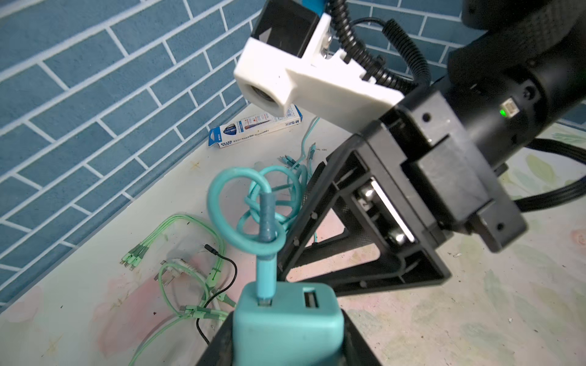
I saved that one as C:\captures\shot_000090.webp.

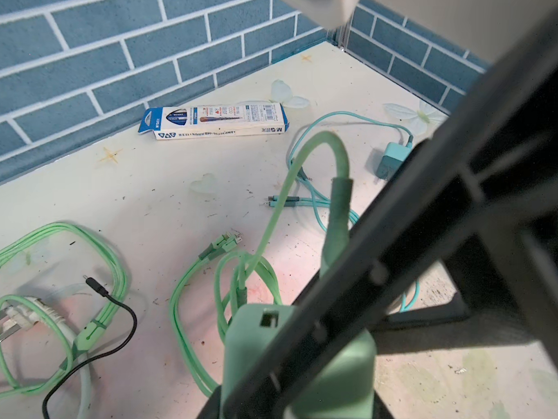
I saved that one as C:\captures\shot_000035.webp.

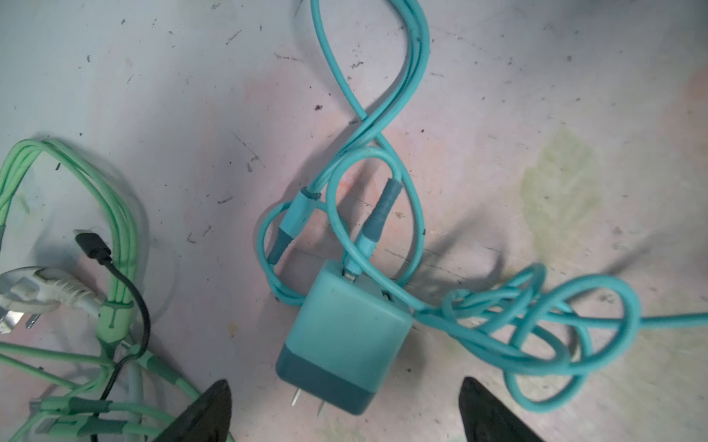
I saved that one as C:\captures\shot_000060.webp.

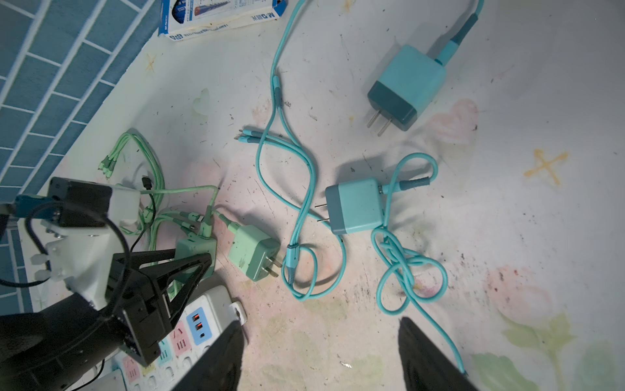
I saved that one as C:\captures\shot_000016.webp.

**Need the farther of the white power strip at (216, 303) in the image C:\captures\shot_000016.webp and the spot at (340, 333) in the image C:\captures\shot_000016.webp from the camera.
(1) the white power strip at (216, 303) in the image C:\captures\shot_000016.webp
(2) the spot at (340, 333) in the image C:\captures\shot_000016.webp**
(1) the white power strip at (216, 303) in the image C:\captures\shot_000016.webp

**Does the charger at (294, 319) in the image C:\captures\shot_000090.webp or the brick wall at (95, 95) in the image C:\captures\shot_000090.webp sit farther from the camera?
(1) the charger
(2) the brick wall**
(2) the brick wall

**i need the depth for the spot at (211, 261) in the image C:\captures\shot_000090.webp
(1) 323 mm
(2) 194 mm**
(1) 323 mm

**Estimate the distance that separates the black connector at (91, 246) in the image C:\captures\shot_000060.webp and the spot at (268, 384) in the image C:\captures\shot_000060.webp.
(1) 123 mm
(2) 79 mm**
(1) 123 mm

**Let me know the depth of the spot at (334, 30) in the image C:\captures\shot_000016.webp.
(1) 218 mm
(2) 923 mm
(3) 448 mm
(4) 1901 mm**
(1) 218 mm

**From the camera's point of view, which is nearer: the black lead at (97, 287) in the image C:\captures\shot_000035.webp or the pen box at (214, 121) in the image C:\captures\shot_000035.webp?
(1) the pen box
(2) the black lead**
(2) the black lead

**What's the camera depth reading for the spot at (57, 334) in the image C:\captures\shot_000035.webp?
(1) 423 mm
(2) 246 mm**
(2) 246 mm

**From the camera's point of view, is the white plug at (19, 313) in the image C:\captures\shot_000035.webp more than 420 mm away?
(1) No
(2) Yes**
(1) No

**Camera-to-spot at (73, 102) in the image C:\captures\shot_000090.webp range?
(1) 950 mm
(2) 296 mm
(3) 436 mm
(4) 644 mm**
(2) 296 mm

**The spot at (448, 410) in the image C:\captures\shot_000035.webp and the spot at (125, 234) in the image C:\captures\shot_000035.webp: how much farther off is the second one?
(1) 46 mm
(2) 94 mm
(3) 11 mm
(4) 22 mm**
(2) 94 mm

